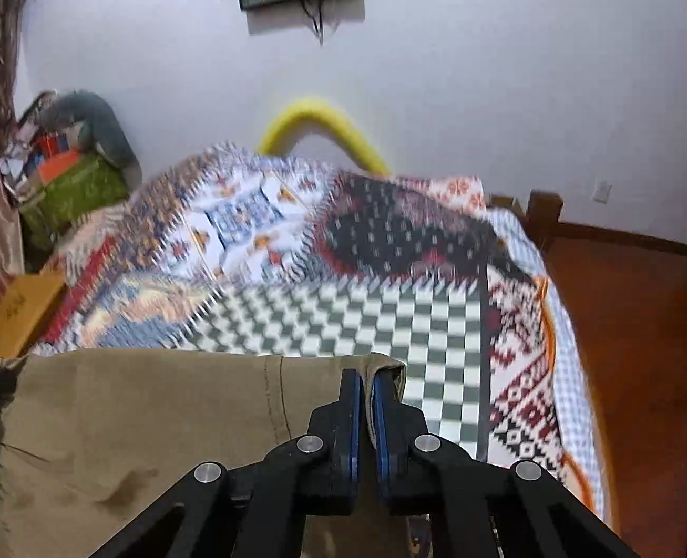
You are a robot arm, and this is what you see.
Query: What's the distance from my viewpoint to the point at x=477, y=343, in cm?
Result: The point at x=477, y=343 has a depth from the camera of 23.7 centimetres.
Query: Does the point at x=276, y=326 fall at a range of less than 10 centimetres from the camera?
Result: No.
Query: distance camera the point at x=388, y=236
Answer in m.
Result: The camera is separated from the point at x=388, y=236 by 0.338 metres.
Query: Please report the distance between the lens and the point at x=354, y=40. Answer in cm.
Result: The point at x=354, y=40 appears at a camera distance of 88.9 centimetres.
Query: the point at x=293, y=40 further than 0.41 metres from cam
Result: Yes.
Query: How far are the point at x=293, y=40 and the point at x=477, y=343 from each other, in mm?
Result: The Euclidean distance from the point at x=293, y=40 to the point at x=477, y=343 measures 1152 millimetres.
